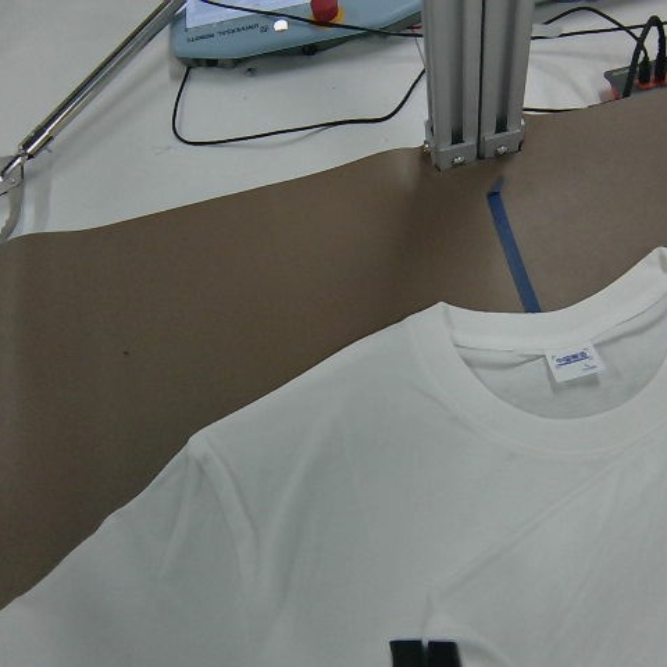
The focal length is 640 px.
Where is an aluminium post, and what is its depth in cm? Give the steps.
Location: (477, 82)
Endpoints: (427, 85), (525, 85)
Apparent size = 525 - 427 = 98 px
Actual size ≈ 6.6 cm
Depth = focal length × actual size / apparent size = 640 × 6.6 / 98 = 43.1 cm
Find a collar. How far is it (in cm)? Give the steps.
Location: (570, 368)
Endpoints: (561, 310), (596, 452)
Apparent size = √((596 - 561)² + (452 - 310)²) = 146 px
Actual size ≈ 9.4 cm
Depth = focal length × actual size / apparent size = 640 × 9.4 / 146 = 41.2 cm
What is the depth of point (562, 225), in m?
0.45
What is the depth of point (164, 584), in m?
0.37
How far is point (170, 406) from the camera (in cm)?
42.5
